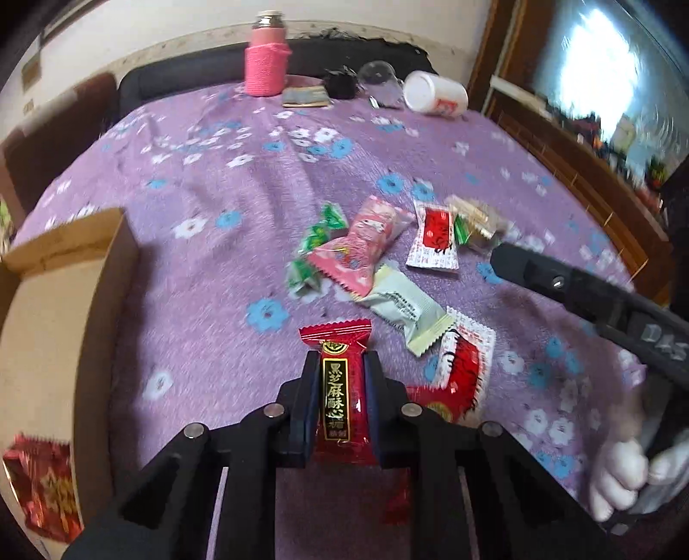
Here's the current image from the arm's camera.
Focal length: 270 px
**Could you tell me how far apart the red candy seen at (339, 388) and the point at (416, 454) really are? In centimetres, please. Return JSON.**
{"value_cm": 4.7}

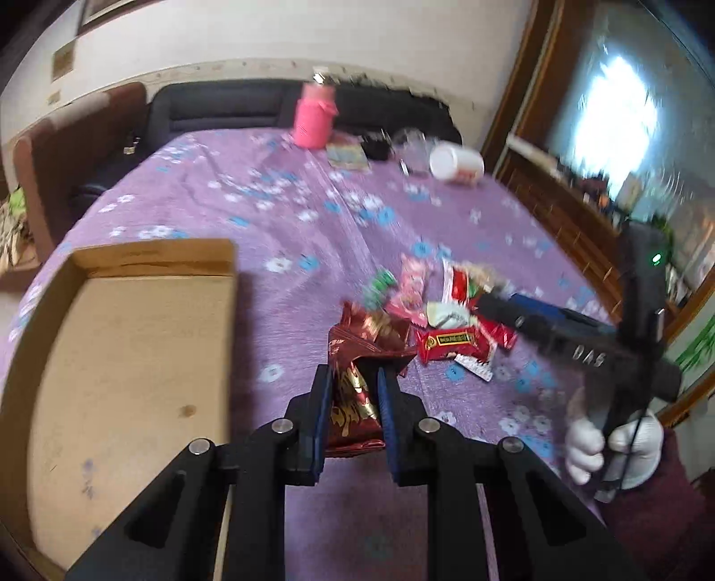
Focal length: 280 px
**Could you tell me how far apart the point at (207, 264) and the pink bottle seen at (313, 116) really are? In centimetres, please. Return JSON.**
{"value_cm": 41.8}

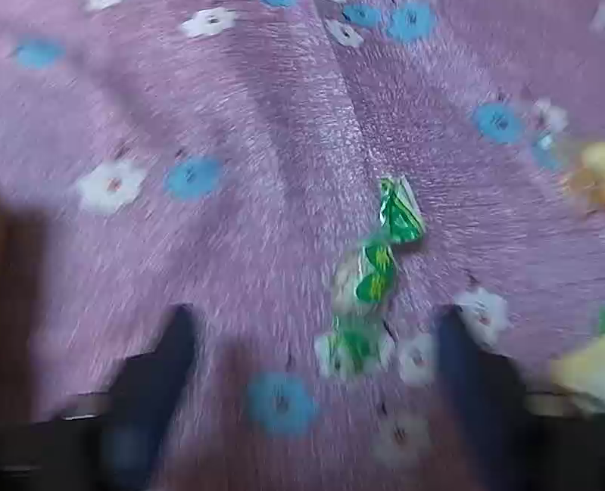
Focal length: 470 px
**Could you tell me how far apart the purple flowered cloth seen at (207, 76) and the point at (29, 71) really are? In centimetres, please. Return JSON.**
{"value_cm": 8.8}

